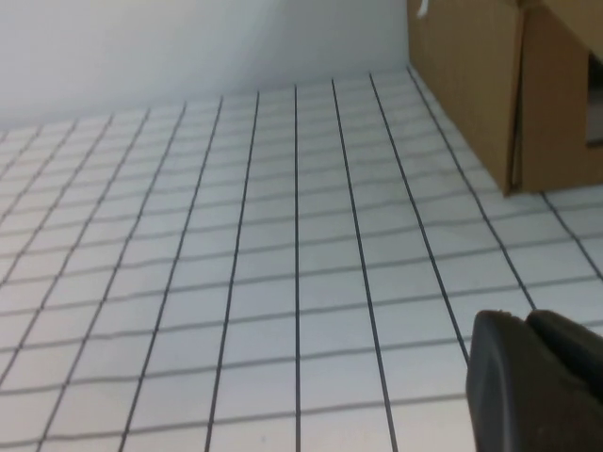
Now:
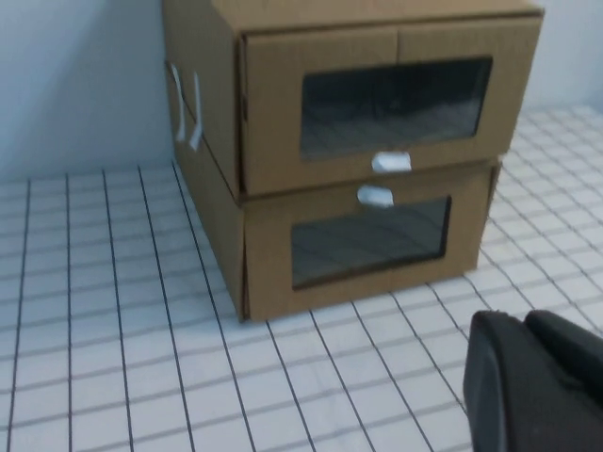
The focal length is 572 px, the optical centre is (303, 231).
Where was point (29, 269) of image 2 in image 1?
[257, 156]
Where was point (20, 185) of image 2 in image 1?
[249, 96]
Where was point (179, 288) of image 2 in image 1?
[420, 168]
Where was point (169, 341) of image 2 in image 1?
[412, 213]
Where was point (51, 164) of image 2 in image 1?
[280, 74]
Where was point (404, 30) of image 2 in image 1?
out of view
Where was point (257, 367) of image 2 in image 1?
[534, 240]
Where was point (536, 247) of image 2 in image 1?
out of view
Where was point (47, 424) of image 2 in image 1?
[272, 282]
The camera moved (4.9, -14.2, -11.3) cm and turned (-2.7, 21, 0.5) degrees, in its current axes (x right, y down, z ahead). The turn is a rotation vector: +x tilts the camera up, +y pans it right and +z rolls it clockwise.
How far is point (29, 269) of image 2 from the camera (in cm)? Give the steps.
Match in image 1: (257, 156)
Lens distortion: small
Corrected for the turn = (257, 156) rotated by (2.7, -21, -0.5) degrees = (27, 120)
Parallax in y = 120 - 269 = -149 px
Pixels from centre = 120 - 231 = -111 px
Depth = (focal length · move down - pixels from centre · move ahead) / parallax = (572 · (-14.2) - (-111) · (-11.3)) / (-149) = (-8122.4 - 1254.3) / (-149) = -9376.7 / (-149) = 62.9 cm
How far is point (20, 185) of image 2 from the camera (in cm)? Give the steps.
Match in image 1: (249, 96)
Lens distortion: small
Corrected for the turn = (249, 96) rotated by (2.7, -21, -0.5) degrees = (15, 51)
Parallax in y = 51 - 185 = -134 px
Pixels from centre = 51 - 231 = -180 px
Depth = (focal length · move down - pixels from centre · move ahead) / parallax = (572 · (-14.2) - (-180) · (-11.3)) / (-134) = (-8122.4 - 2034) / (-134) = -10156.4 / (-134) = 75.8 cm
